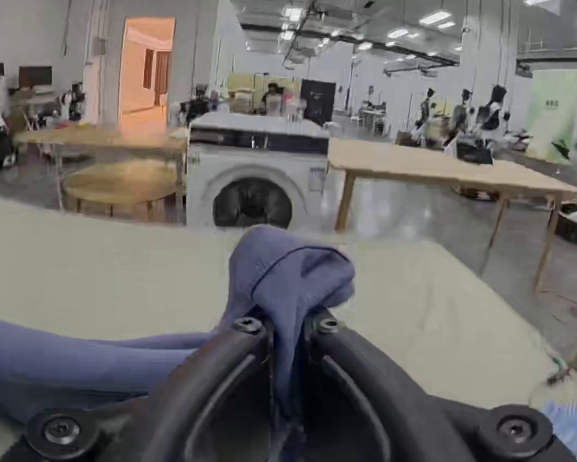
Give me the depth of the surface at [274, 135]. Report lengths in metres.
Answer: 1.177 metres
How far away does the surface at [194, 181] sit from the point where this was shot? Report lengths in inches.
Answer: 48.8 inches
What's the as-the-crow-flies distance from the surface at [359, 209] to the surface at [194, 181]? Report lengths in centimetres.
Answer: 210.2 centimetres
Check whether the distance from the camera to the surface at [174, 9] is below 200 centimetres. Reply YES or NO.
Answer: NO
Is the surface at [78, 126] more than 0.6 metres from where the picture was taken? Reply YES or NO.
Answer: YES
